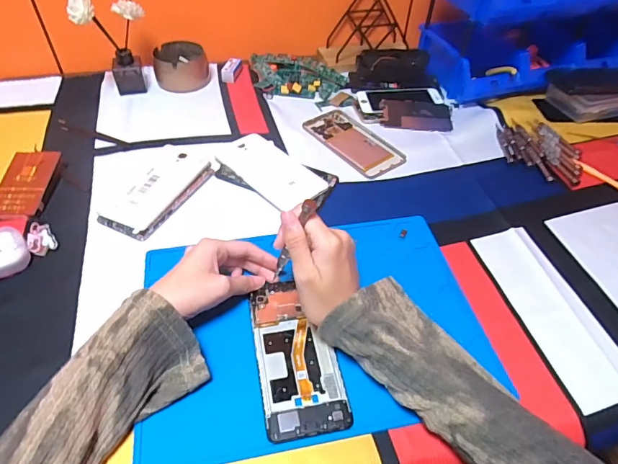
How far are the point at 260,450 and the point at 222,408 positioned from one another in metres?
0.046

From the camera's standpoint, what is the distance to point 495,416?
0.316 m

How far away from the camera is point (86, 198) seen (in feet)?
1.729

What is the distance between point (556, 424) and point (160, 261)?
0.411 m

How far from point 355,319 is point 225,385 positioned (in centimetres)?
12.5

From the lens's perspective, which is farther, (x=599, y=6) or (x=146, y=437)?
(x=599, y=6)

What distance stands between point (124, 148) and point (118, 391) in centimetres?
38.3

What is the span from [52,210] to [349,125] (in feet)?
1.362

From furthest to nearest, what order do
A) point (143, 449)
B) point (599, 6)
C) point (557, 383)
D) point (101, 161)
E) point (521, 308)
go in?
point (599, 6), point (101, 161), point (521, 308), point (557, 383), point (143, 449)

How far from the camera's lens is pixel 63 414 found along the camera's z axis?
0.301 metres

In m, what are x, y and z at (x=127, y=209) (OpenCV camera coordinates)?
(-0.210, -0.026, 0.503)

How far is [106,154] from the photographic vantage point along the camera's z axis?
1.932 ft

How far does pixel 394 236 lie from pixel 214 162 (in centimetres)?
25.8

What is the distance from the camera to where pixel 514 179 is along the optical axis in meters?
0.579

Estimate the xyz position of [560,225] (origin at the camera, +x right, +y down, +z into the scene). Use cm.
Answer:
(30.6, -0.7, 52.6)

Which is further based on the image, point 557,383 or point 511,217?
point 511,217

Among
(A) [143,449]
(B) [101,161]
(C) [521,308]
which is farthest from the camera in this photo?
(B) [101,161]

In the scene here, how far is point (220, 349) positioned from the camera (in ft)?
1.296

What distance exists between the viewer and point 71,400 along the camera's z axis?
30.7 cm

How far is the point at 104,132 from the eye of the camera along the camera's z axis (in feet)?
2.059

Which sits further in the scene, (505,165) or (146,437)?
(505,165)

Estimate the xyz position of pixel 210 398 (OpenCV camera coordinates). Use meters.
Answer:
(-0.083, 0.140, 0.365)

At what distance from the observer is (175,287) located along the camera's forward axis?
37.3cm
